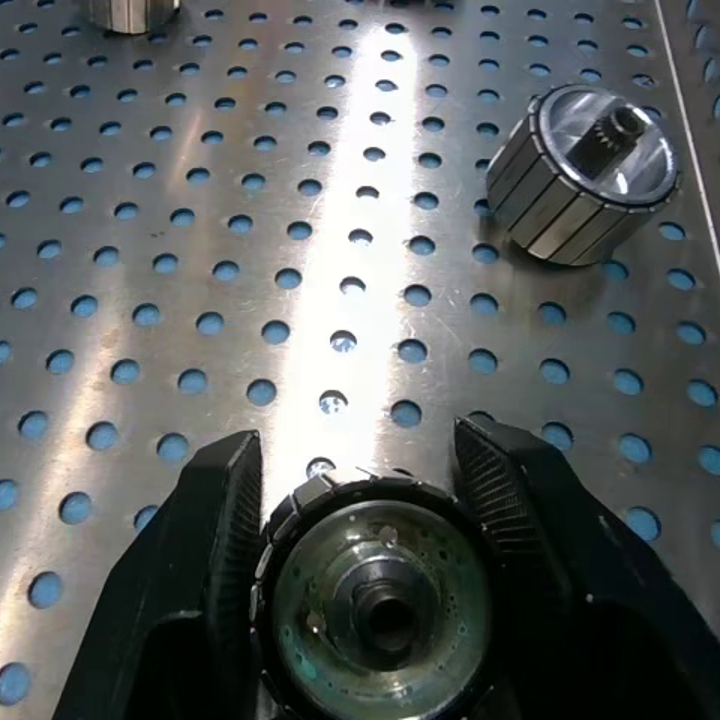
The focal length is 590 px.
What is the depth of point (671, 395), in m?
0.128
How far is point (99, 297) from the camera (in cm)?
14.0
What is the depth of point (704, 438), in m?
0.122
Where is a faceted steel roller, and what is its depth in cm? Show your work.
Position in the image: (579, 176)
Opposite edges: (513, 132), (644, 221)
Apparent size = √((644 − 513)² + (221 − 132)²) = 158 px
True size ≈ 3.5 cm
Distance = focal length × true size / apparent size = 590 × 3.5 / 158 = 13.1 cm
